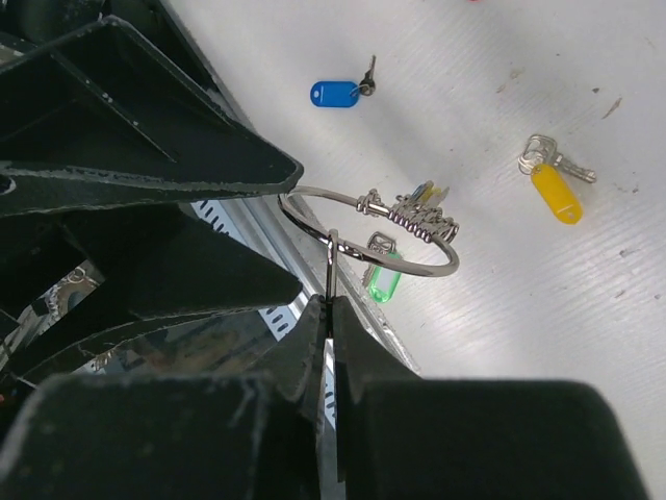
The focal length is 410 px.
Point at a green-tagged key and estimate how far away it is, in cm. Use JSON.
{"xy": [385, 280], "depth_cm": 36.5}
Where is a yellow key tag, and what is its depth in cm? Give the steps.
Pixel: (548, 182)
Opposite edges: (537, 165), (576, 222)
Size in pixels = sqrt((576 - 537)**2 + (222 - 165)**2) = 69 px
Physical size ~ 4.8 cm
Distance from the camera = focal length * physical size / size in pixels = 410 * 4.8 / 69 = 28.5 cm
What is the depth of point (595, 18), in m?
0.263
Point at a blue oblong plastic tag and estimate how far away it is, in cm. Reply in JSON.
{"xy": [327, 94], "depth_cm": 35.8}
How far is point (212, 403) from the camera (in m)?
0.033
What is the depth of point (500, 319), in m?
0.328
